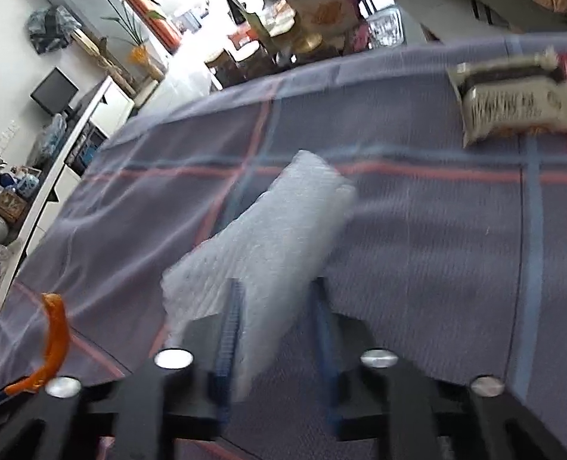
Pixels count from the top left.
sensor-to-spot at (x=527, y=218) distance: 12.1 centimetres
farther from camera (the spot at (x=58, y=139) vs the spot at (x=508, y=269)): The spot at (x=58, y=139)
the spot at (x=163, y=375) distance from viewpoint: 7.3 centimetres
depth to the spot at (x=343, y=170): 18.0 centimetres
